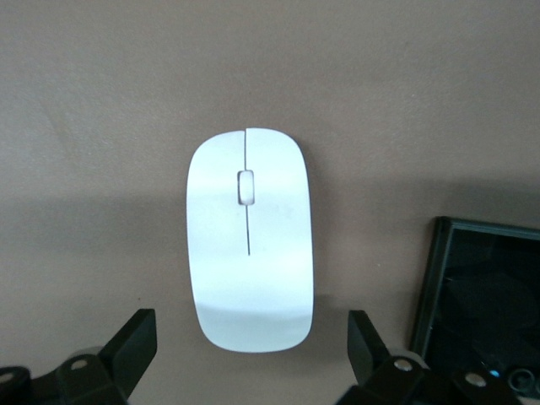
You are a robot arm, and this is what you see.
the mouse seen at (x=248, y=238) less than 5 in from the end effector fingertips yes
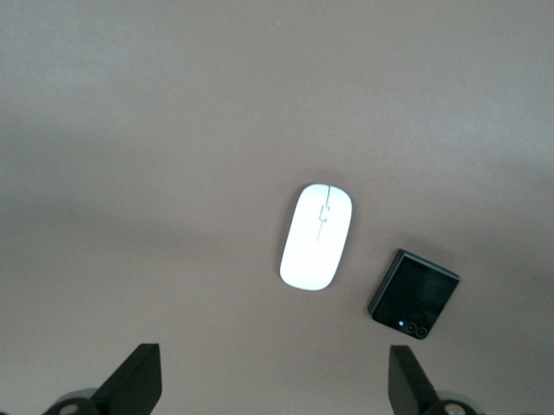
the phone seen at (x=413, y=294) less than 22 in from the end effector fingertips yes
